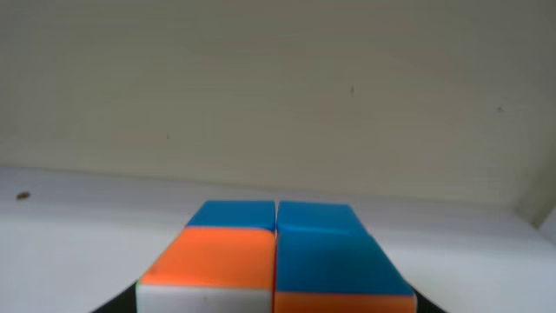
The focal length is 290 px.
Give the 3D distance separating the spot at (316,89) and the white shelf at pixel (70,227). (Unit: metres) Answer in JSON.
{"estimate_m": 0.211}

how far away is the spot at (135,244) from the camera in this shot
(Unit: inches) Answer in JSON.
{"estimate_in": 7.9}

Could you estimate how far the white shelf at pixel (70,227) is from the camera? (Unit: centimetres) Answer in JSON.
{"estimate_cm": 20.7}

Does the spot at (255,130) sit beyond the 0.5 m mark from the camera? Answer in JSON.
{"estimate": false}

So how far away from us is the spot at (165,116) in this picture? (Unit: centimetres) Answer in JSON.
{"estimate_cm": 22.7}

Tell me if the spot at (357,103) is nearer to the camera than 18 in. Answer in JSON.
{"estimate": true}

